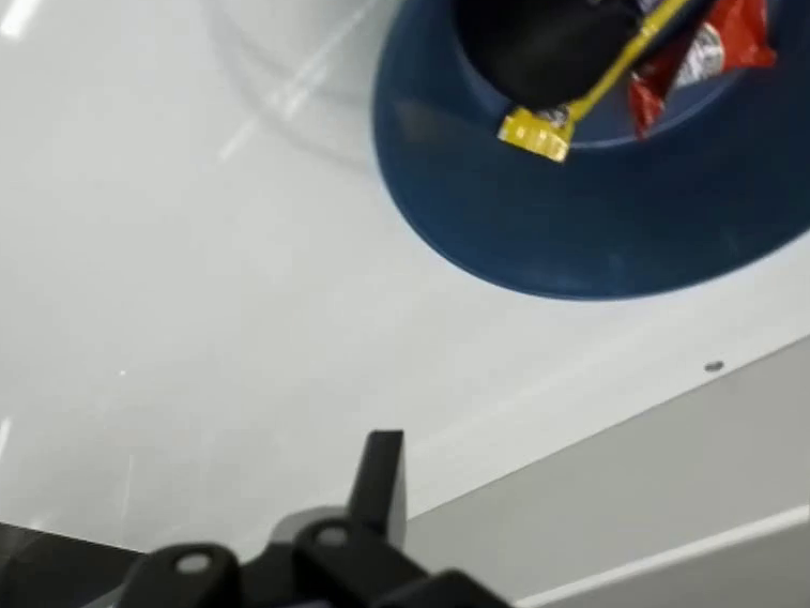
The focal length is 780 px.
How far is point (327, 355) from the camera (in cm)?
46.7
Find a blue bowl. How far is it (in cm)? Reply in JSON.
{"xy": [631, 222], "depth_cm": 31.4}
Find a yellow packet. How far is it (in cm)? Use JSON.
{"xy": [532, 131], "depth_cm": 29.9}
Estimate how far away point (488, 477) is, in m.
0.640
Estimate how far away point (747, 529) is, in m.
0.477
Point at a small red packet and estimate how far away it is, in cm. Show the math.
Pixel: (722, 45)
Edges: (628, 92), (766, 14)
Apparent size = √((766 - 628)² + (92 - 14)²) = 159 px
Physical size ≈ 5.2 cm
Distance = focal length × physical size / apparent size = 780 × 5.2 / 159 = 25.5 cm
